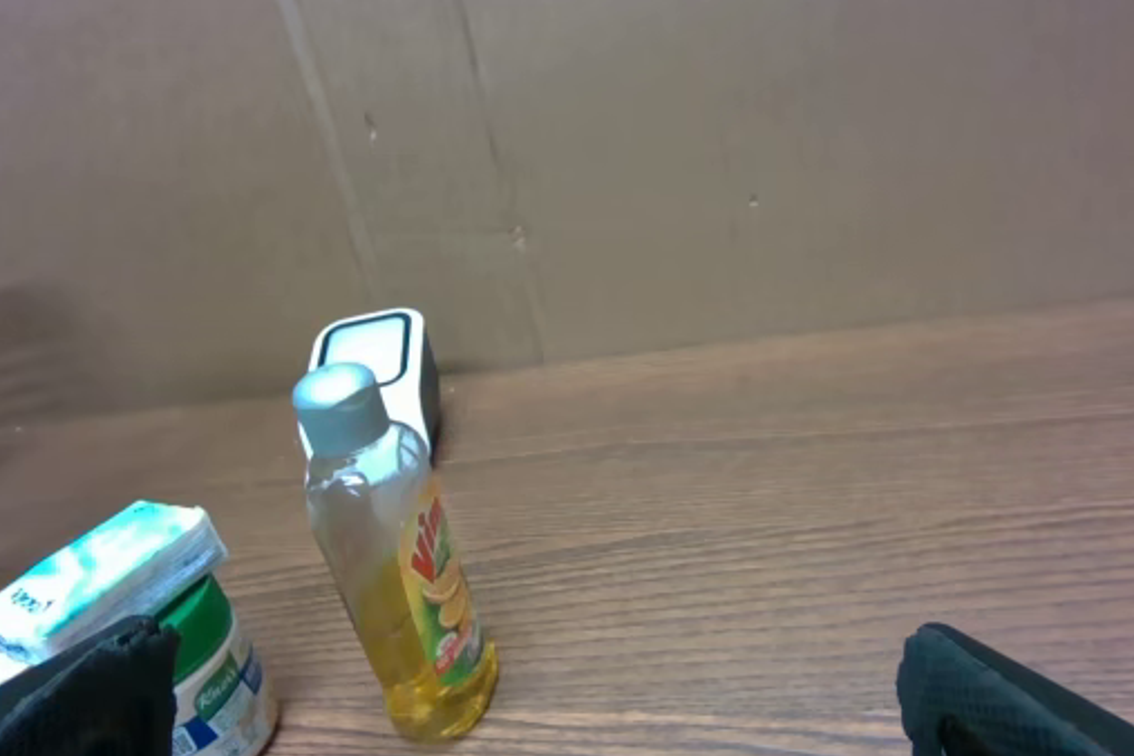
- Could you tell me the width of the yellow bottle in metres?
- The estimated width of the yellow bottle is 0.047 meters.
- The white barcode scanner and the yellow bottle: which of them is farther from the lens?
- Between the white barcode scanner and the yellow bottle, the more distant from the lens is the white barcode scanner.
